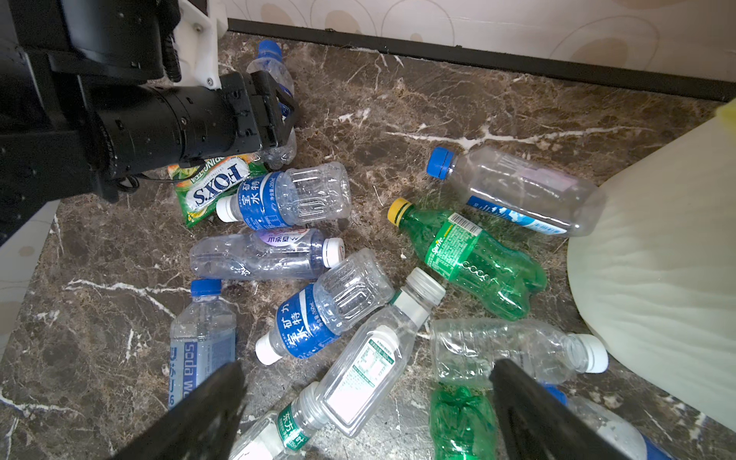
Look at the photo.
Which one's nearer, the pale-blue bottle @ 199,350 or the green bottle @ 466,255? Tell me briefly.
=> The green bottle, by the look of it.
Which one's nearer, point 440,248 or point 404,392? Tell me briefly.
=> Point 440,248, by the look of it.
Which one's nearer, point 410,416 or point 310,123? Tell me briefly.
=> Point 410,416, by the look of it.
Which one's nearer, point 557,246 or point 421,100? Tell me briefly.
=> Point 557,246, by the look of it.
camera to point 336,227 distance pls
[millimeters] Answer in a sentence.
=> I'd say 330 mm.
